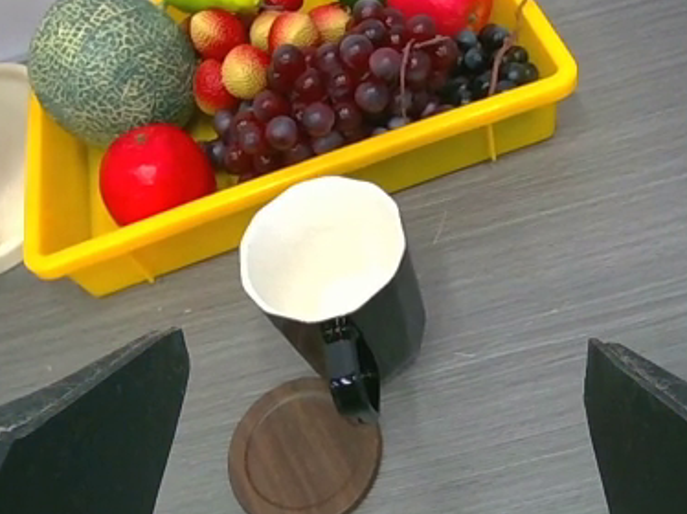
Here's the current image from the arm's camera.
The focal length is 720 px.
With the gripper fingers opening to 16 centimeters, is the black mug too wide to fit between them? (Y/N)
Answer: N
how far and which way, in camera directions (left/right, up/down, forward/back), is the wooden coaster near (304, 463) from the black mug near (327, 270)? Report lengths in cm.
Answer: left by 1.7 centimeters, down by 10.8 centimeters and forward by 4.0 centimeters
